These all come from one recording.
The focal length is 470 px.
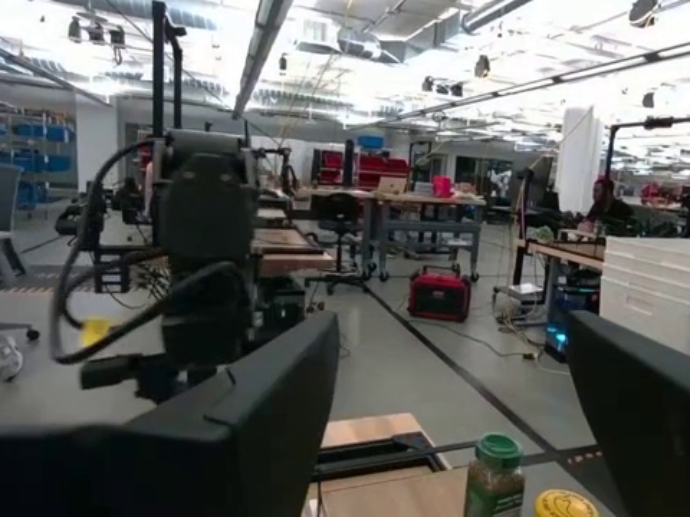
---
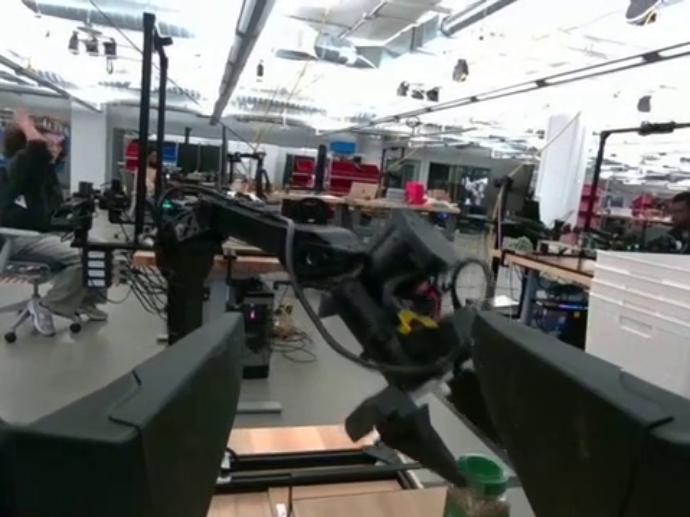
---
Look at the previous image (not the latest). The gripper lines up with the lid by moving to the right.
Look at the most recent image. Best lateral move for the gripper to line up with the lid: right.
